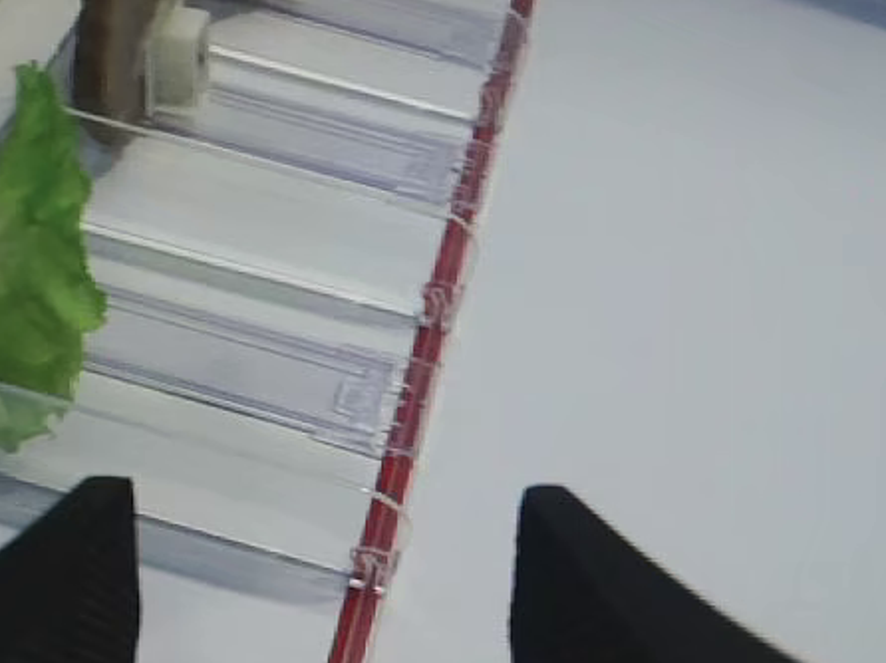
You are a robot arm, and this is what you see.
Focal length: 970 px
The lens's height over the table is 0.284 meters.
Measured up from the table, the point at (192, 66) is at 0.031 meters.
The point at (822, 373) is 0.000 meters above the table.
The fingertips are 0.171 meters off the table.
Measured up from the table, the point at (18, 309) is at 0.060 meters.
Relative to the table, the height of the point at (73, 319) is 0.070 meters.
